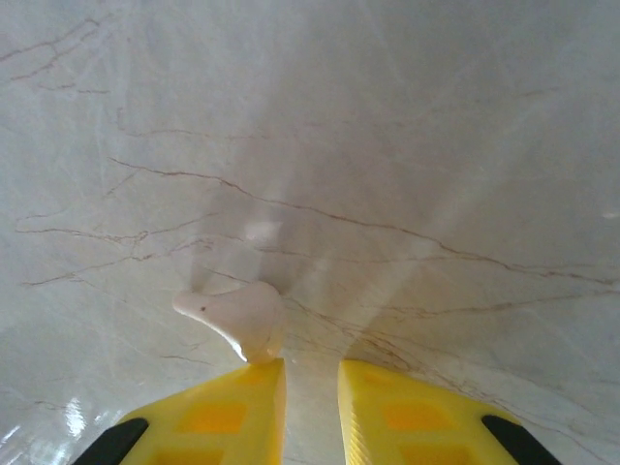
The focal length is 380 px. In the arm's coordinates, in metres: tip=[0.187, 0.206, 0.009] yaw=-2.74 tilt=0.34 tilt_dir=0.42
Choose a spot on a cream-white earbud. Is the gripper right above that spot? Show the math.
Cream-white earbud: pixel (237, 318)
Going straight down, the gripper lands at: (313, 372)
Offset right in the image ≈ -0.015 m
Offset up in the image ≈ 0.018 m
Image right, in the arm's axes = (cos(yaw), sin(yaw)) = (cos(-2.74), sin(-2.74)) = (-0.920, -0.391)
Image up, in the arm's axes = (-sin(yaw), cos(yaw)) = (0.391, -0.920)
Move = offset right × image right + offset up × image up = -0.015 × (-0.920, -0.391) + 0.018 × (0.391, -0.920) = (0.021, -0.011) m
Target = tip + move = (0.187, 0.206) + (0.021, -0.011) = (0.208, 0.195) m
Length of the move = √(0.021² + (-0.011)²) = 0.024 m
Lined up (within 0.02 m)? 0.024 ≥ 0.02, so no
